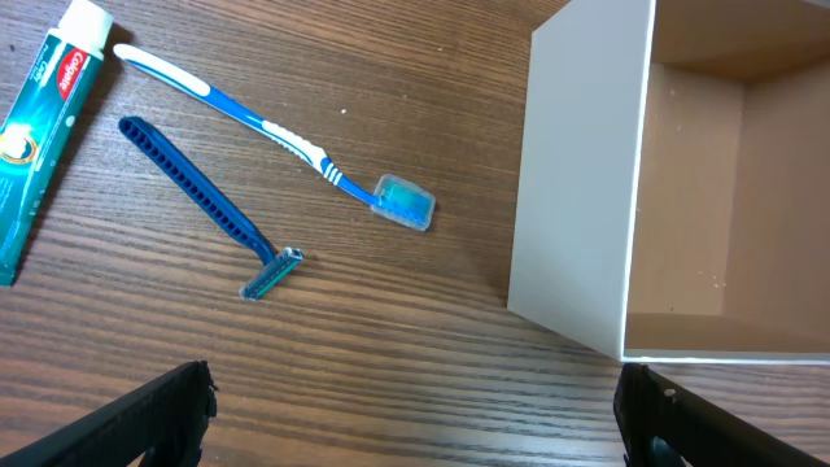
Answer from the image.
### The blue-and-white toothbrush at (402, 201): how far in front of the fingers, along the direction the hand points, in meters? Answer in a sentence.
Projected onto the approach axis, the distance from the fingertips to the blue-and-white toothbrush at (402, 201) comes to 0.154 meters.

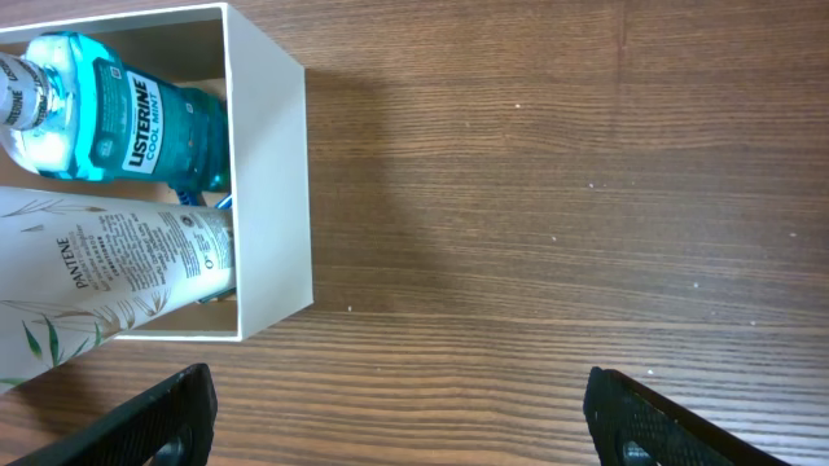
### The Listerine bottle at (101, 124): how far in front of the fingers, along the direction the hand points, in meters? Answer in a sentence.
Projected onto the approach axis, the distance from the fingertips to the Listerine bottle at (101, 124) comes to 0.147 meters.

